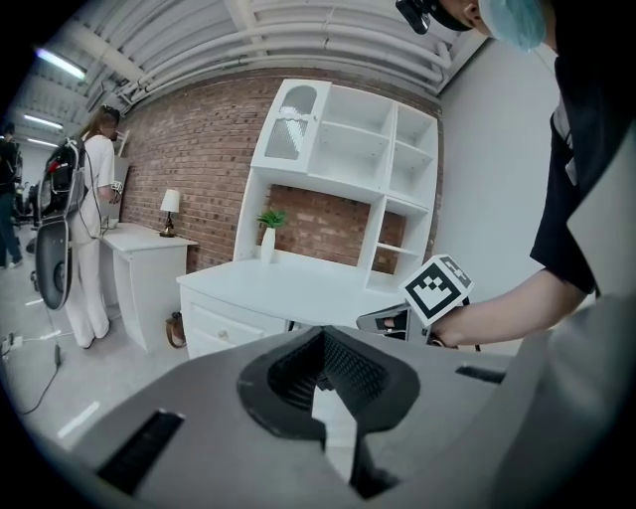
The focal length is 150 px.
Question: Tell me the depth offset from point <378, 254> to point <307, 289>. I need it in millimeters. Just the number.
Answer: -426

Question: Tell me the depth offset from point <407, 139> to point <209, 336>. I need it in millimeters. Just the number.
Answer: -468

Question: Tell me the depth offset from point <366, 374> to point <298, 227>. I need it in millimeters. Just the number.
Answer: 959

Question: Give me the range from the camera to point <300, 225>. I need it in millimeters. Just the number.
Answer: 1021

